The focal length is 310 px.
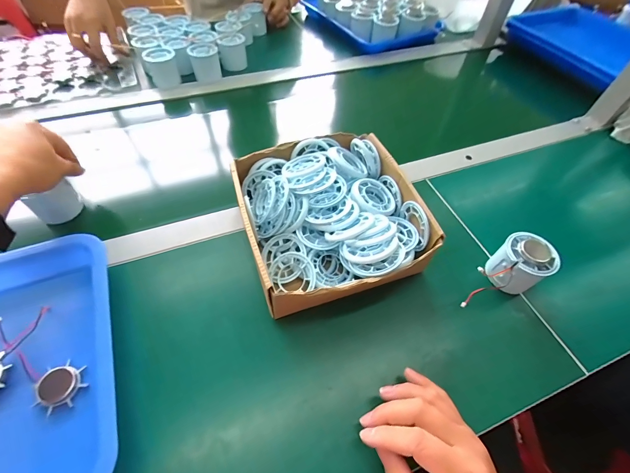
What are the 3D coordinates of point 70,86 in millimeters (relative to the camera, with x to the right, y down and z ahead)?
(-446, -273, 558)

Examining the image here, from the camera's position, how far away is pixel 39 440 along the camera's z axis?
25.5 cm

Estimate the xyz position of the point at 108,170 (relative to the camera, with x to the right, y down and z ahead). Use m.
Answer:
(-0.540, -0.173, 0.799)

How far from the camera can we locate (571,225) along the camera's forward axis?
2.475 feet

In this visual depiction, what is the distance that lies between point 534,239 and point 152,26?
0.776 m

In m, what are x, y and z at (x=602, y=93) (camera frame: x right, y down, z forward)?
(0.525, -0.262, 0.560)

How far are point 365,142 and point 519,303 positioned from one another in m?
0.269

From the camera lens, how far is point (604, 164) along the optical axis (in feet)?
1.894

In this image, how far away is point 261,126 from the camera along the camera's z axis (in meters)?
1.075

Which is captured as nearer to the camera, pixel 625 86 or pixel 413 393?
pixel 413 393

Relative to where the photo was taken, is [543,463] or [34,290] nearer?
[34,290]

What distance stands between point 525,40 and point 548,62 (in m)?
0.083

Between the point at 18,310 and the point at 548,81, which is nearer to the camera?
the point at 18,310

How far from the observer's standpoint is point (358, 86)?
0.992 metres

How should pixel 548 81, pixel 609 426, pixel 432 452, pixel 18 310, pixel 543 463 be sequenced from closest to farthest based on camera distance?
pixel 432 452, pixel 18 310, pixel 609 426, pixel 548 81, pixel 543 463

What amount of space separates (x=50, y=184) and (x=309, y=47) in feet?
3.171

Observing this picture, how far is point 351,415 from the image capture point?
0.944ft

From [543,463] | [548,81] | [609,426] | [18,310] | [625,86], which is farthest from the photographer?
[543,463]

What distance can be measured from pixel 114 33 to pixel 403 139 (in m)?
0.815

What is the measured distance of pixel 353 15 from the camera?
69.2 centimetres

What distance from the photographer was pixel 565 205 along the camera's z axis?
2.394 feet

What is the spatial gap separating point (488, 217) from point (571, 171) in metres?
0.361

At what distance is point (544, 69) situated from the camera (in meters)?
0.672
